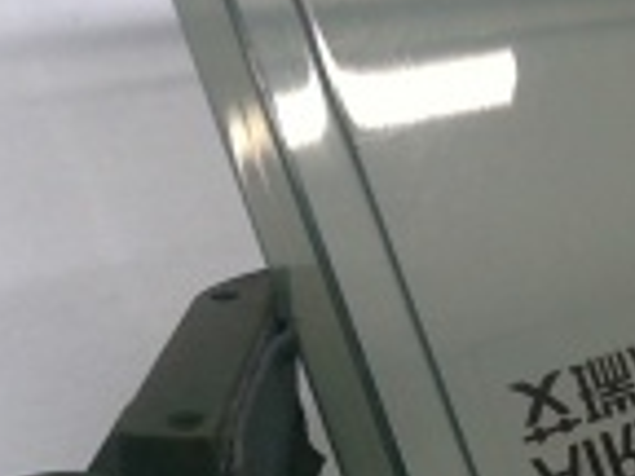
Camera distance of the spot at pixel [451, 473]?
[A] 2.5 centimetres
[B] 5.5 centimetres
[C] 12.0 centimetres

C

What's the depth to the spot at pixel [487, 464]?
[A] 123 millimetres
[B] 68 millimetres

A

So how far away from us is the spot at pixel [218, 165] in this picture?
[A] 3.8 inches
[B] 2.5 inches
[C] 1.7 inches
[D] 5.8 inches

D

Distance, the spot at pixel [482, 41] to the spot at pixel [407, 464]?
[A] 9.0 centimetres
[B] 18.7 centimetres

A

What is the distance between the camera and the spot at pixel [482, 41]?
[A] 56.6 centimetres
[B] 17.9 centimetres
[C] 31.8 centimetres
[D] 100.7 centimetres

B

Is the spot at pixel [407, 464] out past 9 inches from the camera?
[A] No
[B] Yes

A

